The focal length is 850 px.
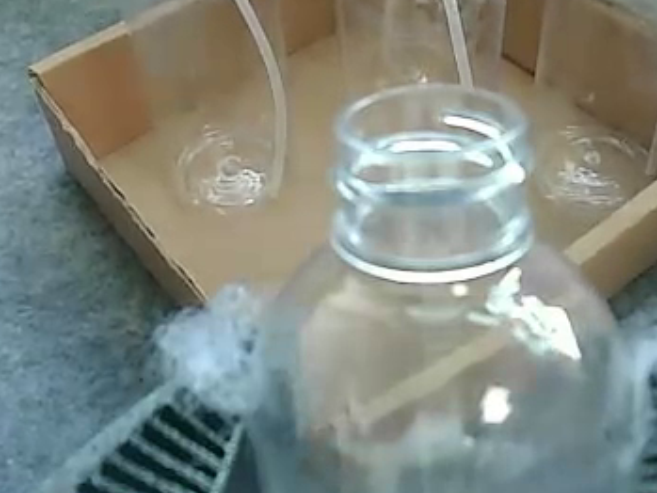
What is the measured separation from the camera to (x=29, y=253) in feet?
0.874

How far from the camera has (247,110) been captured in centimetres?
25.4

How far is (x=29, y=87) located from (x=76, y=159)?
7.2 cm

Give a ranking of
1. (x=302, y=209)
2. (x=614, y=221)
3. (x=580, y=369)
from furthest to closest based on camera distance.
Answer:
(x=302, y=209)
(x=614, y=221)
(x=580, y=369)

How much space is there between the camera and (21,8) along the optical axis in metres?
0.352

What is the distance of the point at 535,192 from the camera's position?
265mm

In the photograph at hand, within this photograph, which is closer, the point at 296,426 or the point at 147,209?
the point at 296,426

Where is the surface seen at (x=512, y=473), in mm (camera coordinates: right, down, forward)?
(23, 29, 109)

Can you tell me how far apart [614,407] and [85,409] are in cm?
15.9

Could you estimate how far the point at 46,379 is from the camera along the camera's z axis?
237 mm

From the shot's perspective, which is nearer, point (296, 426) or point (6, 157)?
point (296, 426)

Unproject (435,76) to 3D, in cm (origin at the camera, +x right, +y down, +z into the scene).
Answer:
(2.7, -4.3, 21.2)

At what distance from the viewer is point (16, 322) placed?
0.250m

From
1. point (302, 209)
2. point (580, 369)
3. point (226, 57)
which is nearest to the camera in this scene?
point (580, 369)

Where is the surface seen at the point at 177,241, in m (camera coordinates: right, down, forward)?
(-0.047, -0.001, 0.263)

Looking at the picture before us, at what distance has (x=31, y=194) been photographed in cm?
28.3

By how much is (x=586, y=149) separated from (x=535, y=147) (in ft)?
0.060

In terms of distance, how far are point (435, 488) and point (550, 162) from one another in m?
0.176

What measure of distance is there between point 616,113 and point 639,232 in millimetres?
44

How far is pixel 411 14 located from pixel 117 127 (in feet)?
0.405

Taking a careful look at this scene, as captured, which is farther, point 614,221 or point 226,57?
point 226,57

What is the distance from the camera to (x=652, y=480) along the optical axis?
0.323 ft

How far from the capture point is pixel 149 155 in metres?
0.288
